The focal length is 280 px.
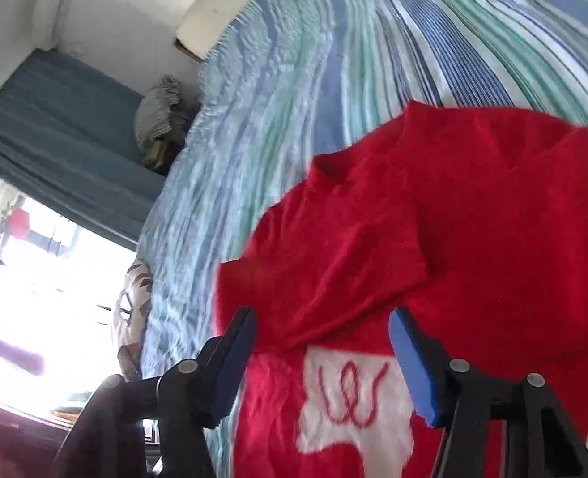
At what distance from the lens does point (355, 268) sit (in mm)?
228

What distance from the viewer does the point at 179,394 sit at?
6.4 centimetres

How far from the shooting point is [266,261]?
1.091ft

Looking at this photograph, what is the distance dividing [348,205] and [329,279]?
0.076 m

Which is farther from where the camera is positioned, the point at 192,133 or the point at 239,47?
the point at 192,133

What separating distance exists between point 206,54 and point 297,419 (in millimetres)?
1930

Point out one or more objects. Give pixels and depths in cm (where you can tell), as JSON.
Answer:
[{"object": "teal curtain", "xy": [58, 125]}, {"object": "small red sweater", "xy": [497, 246], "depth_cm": 14.2}]

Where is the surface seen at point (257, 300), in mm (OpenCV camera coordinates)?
(-43, 71, 314)

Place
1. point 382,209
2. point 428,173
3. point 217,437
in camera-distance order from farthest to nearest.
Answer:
point 217,437 > point 382,209 > point 428,173

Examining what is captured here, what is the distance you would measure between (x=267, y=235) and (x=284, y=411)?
21.5cm

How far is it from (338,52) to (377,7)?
6.59 inches

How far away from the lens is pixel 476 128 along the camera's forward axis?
17.3 centimetres

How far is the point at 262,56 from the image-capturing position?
931 mm

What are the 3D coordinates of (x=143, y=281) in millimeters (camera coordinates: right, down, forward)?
(-511, 140, 821)

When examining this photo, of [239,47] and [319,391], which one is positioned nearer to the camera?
[319,391]

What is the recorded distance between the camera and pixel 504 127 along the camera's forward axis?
0.503 feet

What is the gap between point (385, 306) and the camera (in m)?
0.198

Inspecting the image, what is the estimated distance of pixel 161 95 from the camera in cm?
178.4
